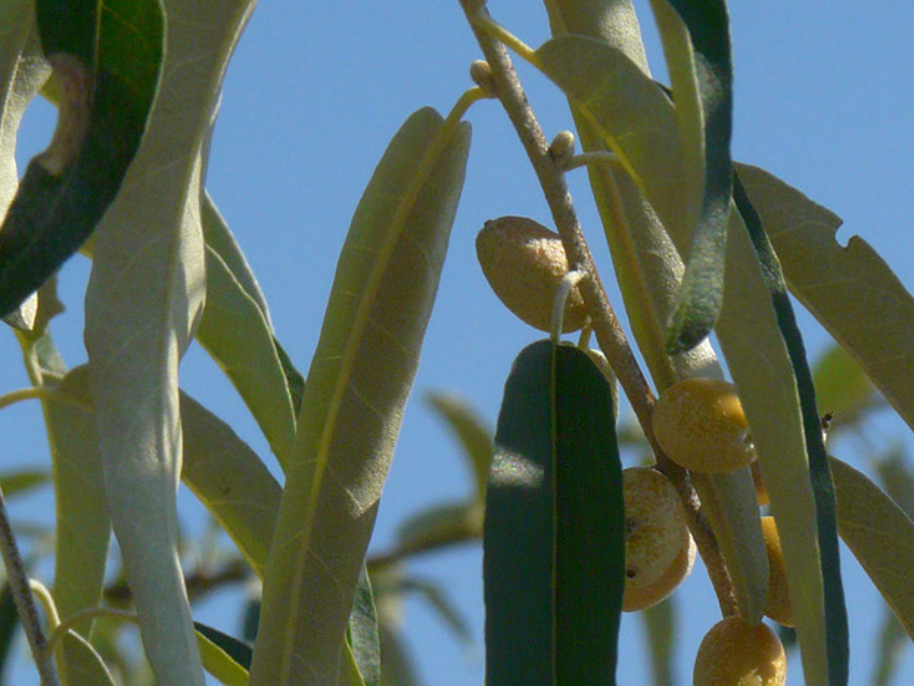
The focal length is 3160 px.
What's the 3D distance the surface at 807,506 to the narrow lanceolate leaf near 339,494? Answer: Estimated: 46 mm.
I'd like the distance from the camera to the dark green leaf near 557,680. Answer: I'd estimate 255 mm.
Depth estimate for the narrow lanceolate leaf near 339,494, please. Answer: I'd say 271 mm.
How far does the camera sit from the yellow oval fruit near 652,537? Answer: Estimated at 269 mm.
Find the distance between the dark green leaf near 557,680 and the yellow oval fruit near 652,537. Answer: It comes to 21 mm.
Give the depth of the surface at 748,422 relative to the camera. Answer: That's 253 mm.
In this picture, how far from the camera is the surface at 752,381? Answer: 249 mm, roughly.
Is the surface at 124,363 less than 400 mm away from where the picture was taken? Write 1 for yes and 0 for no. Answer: 1
